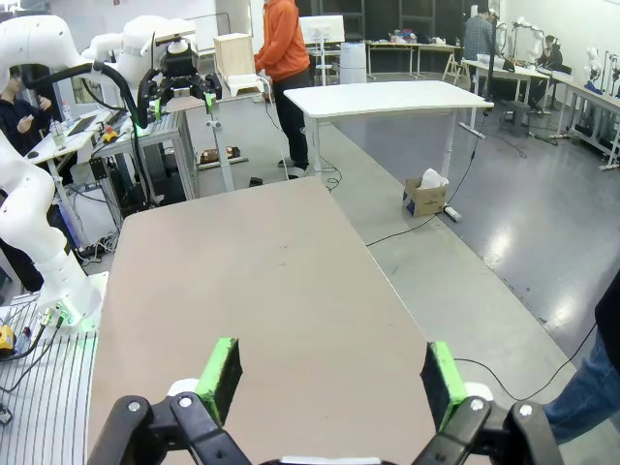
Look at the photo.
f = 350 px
Of point column 480, row 368 and point column 255, row 262, which has the smaller depth?
a: point column 480, row 368 b: point column 255, row 262
=> b
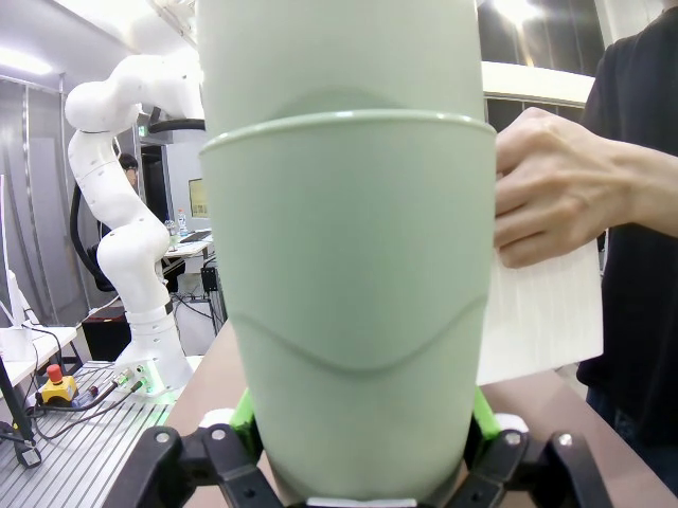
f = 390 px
Of point column 138, row 251 and point column 214, row 383, which has the smaller depth?
a: point column 138, row 251 b: point column 214, row 383
=> b
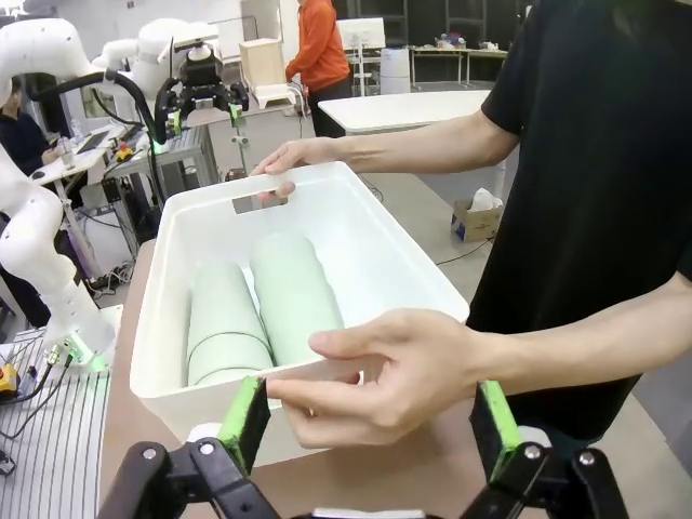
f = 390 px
Of point column 593, row 466 and point column 543, row 357, which has the smaller depth?
a: point column 593, row 466 b: point column 543, row 357
=> a
